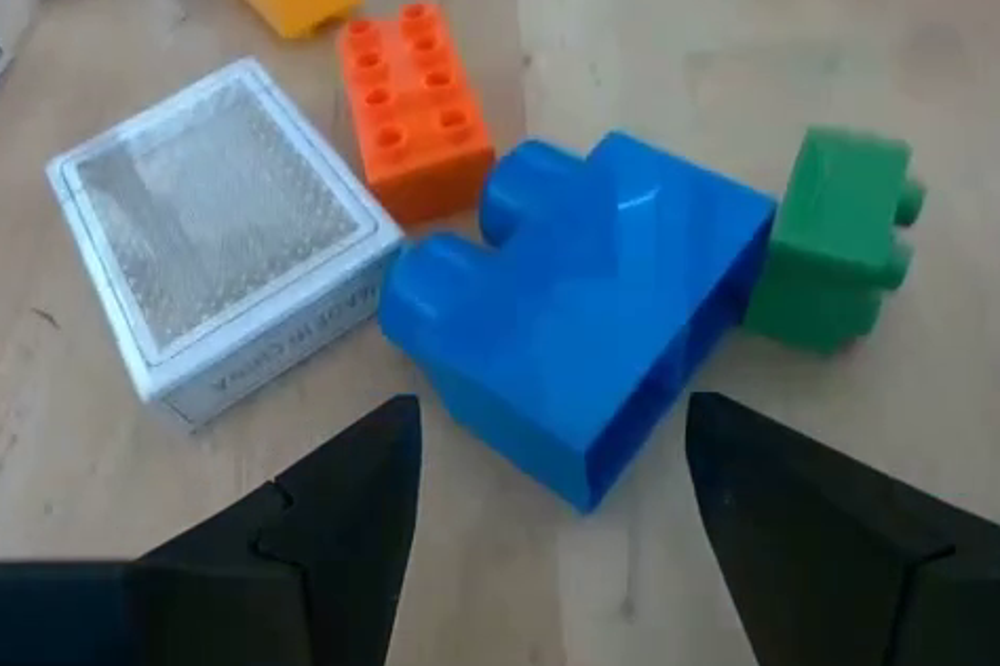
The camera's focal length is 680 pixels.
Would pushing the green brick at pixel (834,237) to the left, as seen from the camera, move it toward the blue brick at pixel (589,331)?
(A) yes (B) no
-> A
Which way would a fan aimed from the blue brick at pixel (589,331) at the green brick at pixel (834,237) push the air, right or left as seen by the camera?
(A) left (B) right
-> B
